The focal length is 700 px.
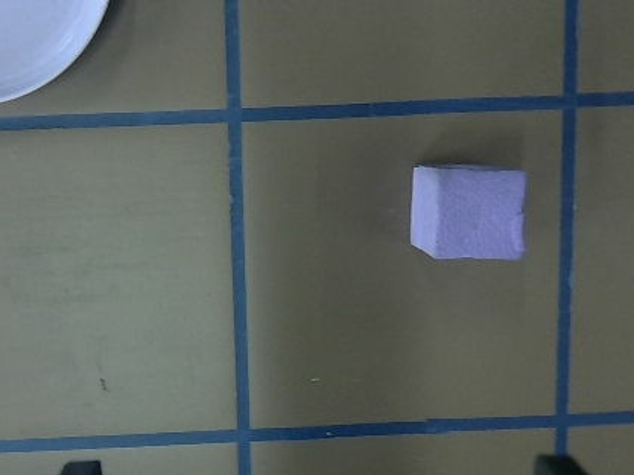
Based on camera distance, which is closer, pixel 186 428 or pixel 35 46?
pixel 35 46

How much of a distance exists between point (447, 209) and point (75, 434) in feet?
1.044

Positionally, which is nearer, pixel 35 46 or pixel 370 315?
pixel 35 46

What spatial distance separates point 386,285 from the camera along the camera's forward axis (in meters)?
0.526

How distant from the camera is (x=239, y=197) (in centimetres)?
50.7

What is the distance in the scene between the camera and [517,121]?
51.7cm

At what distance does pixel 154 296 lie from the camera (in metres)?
0.511

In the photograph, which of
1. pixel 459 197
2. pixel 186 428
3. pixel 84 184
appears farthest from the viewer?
pixel 186 428

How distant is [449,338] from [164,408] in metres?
0.219

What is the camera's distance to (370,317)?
0.529 m

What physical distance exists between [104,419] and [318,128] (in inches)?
10.56

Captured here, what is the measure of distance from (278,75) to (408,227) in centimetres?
14.5

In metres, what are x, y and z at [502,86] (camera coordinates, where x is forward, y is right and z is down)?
(0.513, 0.133, -0.109)

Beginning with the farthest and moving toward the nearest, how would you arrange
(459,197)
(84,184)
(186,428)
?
(186,428) > (84,184) > (459,197)

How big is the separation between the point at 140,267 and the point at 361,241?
0.162 m

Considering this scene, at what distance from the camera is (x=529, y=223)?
52.9cm

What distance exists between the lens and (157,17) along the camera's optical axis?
0.483 metres

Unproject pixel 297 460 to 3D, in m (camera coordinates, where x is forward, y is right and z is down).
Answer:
(0.539, -0.015, 0.169)

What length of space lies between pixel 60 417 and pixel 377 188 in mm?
291

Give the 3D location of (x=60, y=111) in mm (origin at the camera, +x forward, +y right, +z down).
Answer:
(486, -183, -89)

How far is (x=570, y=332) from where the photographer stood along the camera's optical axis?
544 millimetres

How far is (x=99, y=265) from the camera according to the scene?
504 mm

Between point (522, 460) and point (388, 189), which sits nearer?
point (388, 189)
